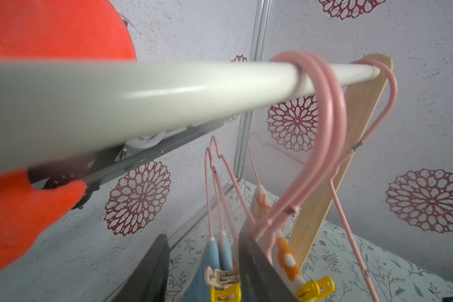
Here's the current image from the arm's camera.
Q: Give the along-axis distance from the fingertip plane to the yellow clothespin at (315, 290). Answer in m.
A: Around 0.045 metres to go.
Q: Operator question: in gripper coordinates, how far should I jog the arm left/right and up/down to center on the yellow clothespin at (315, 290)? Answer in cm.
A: Move the gripper 12.1 centimetres right and 14.3 centimetres down.
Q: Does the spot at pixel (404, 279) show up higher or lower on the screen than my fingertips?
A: The spot at pixel (404, 279) is lower in the image.
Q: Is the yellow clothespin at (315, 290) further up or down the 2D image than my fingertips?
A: In the 2D image, the yellow clothespin at (315, 290) appears further down.
